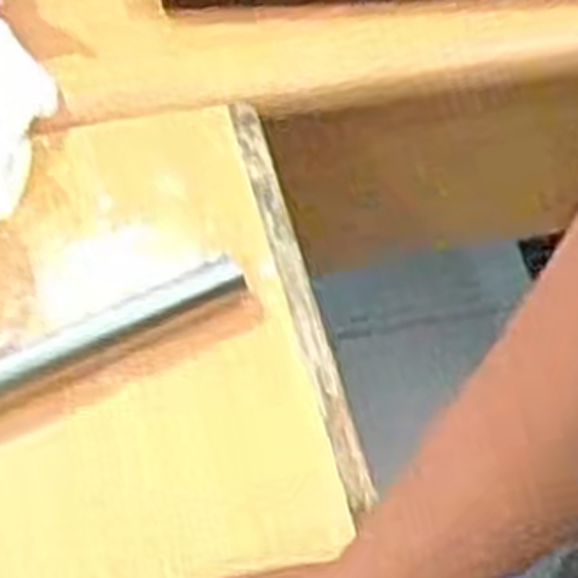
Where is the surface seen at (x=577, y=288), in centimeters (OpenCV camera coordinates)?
(9.5, 0.0, 45.7)

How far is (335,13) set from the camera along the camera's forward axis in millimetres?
864

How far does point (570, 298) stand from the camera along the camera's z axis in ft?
1.51

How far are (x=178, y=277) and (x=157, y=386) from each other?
2.41 inches

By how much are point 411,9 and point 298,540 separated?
0.35 metres

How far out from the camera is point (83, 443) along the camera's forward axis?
0.70 metres

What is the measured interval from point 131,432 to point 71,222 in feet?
0.41

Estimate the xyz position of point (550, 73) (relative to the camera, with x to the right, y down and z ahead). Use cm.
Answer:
(16.5, -13.6, 87.2)

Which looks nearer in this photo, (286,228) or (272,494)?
(272,494)

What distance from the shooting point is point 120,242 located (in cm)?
74.9

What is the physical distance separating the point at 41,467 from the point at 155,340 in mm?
90

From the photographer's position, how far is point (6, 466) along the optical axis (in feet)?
2.27

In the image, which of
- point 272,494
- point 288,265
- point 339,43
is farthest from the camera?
point 339,43

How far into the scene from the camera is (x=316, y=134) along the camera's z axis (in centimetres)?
86.7

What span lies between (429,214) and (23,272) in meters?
0.30

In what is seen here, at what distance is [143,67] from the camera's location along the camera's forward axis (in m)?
0.83

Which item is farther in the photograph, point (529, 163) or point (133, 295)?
point (529, 163)

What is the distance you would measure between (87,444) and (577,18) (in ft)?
1.37

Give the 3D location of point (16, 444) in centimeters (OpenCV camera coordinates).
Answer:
(-14.0, 8.0, 69.7)

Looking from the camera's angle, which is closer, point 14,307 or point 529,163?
point 14,307

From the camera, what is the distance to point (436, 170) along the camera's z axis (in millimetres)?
904

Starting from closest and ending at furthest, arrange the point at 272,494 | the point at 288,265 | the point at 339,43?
the point at 272,494
the point at 288,265
the point at 339,43

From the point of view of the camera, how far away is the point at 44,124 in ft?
2.62
